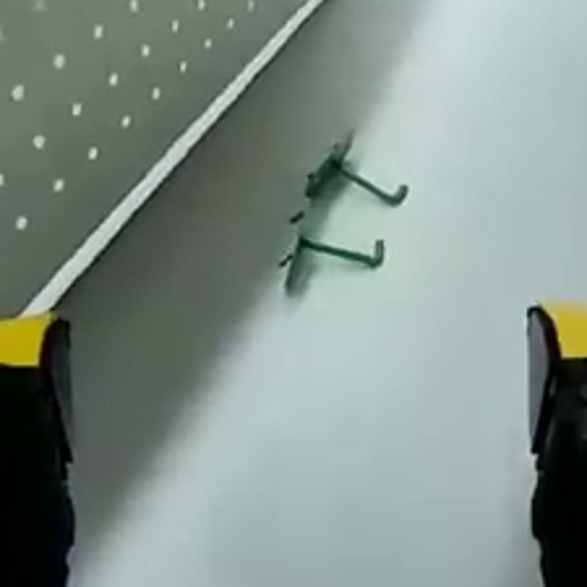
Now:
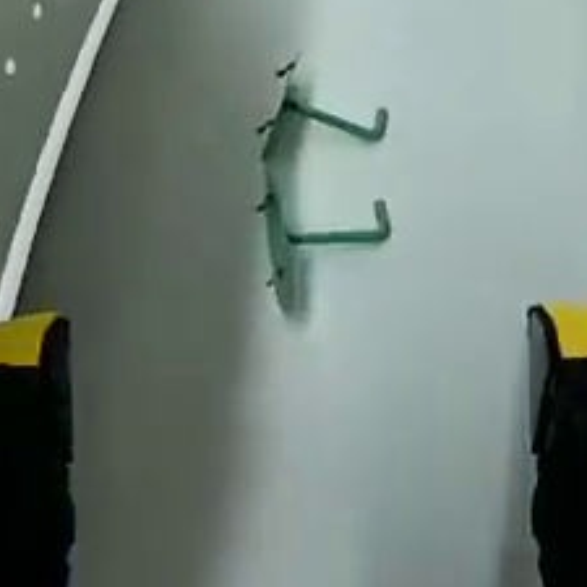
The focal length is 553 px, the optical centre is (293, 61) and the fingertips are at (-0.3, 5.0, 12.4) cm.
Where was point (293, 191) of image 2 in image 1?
[319, 219]
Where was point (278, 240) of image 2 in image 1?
[297, 241]
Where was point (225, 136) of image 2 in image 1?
[285, 178]
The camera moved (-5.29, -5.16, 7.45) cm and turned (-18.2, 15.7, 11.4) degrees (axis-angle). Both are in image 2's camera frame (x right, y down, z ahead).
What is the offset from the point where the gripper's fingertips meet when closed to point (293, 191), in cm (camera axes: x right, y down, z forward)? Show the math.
In image 1: (319, 219)
Lens distortion: small
With the camera's turn undone = (319, 219) rotated by (18.2, -15.7, -11.4) degrees = (180, 48)
Parallax in y = 48 - 191 = -143 px
Pixels from centre = 48 - 61 = -13 px
Depth = (focal length * move down - pixels from centre * move ahead) / parallax = (553 * (-5.16) - (-13) * 7.45) / (-143) = (-2853.48 - (-96.85)) / (-143) = -2756.63 / (-143) = 19.3 cm
Right of the camera = (x - centre x) * depth / focal length = (293 - 293) * 19.3 / 553 = 0.0 cm
Down from the camera = (y - centre y) * depth / focal length = (191 - 61) * 19.3 / 553 = 4.5 cm
From the fingertips = (right, down, depth) - fingertips = (0.0, 4.5, 19.3) - (-0.3, 5.0, 12.4) = (0.3, -0.5, 6.9) cm
Between the fingers? no
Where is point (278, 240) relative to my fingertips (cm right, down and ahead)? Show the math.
In image 1: (297, 241)
Lens distortion: small
With the camera's turn undone = (297, 241) rotated by (18.2, -15.7, -11.4) degrees = (163, 73)
Parallax in y = 73 - 240 = -167 px
Pixels from centre = 73 - 61 = 12 px
Depth = (focal length * move down - pixels from centre * move ahead) / parallax = (553 * (-5.16) - 12 * 7.45) / (-167) = (-2853.48 - 89.4) / (-167) = -2942.88 / (-167) = 17.6 cm
Right of the camera: about -0.5 cm
Down from the camera: about 5.9 cm
From the fingertips = (right, down, depth) - fingertips = (-0.5, 5.9, 17.6) - (-0.3, 5.0, 12.4) = (-0.2, 0.9, 5.2) cm
Between the fingers? no
